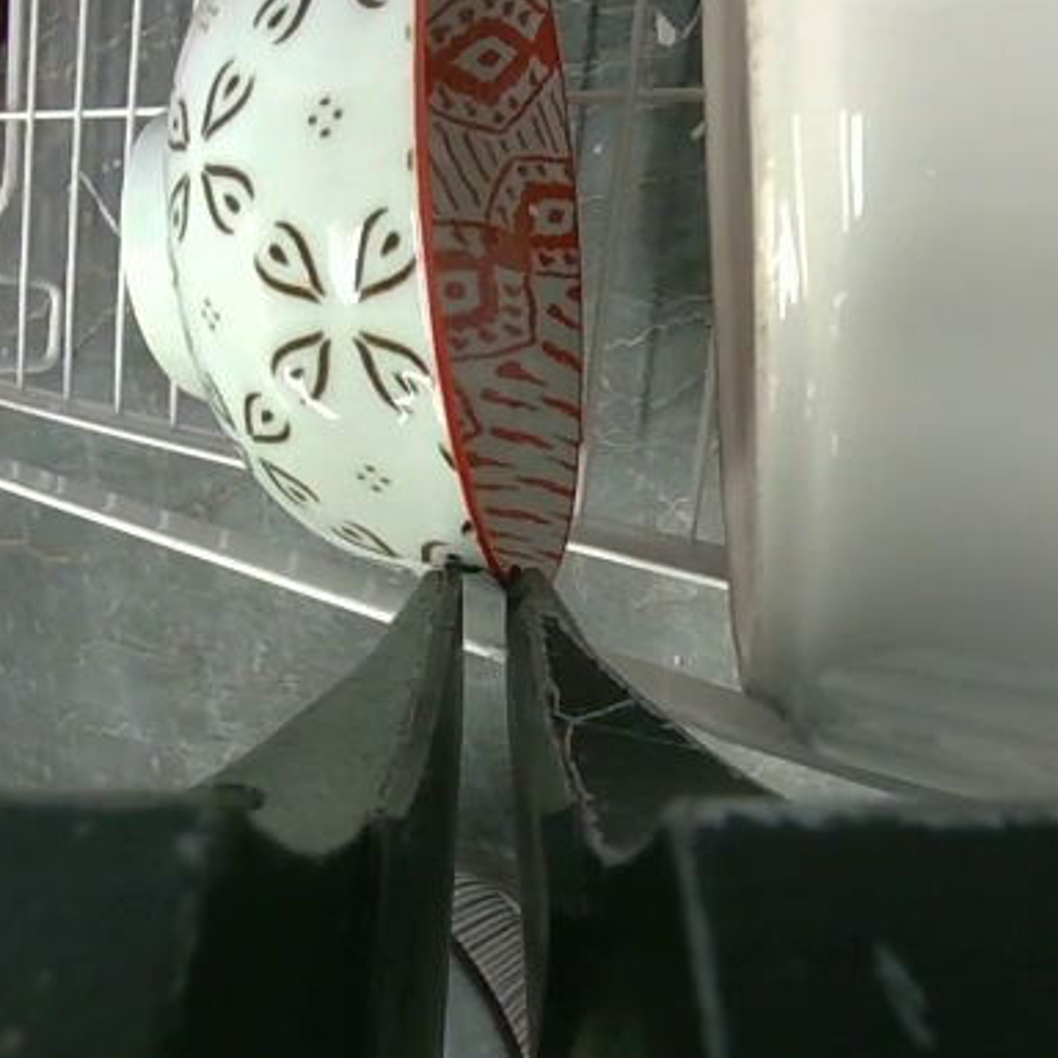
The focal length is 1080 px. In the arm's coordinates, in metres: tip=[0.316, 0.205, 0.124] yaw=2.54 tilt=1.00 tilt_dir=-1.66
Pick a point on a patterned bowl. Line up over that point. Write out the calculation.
Patterned bowl: at (362, 285)
Spot straight below the gripper: (485, 604)
Error right in the image ≈ 0.005 m, after correcting for the viewing angle (in raw pixels, the point is left of the landing spot)
Error up in the image ≈ 0.041 m
Image right, in the arm's axes = (cos(yaw), sin(yaw)) = (cos(2.54), sin(2.54)) = (-0.824, 0.566)
Image up, in the arm's axes = (-sin(yaw), cos(yaw)) = (-0.566, -0.824)
Move = error right × image right + error up × image up = 0.005 × (-0.824, 0.566) + 0.041 × (-0.566, -0.824) = (-0.027, -0.031) m
New position = tip + move = (0.316, 0.205) + (-0.027, -0.031) = (0.289, 0.174) m
Length of the move = √((-0.027)² + (-0.031)²) = 0.041 m
Lined up to begin with (within 0.02 m)? 0.041 ≥ 0.02, so no
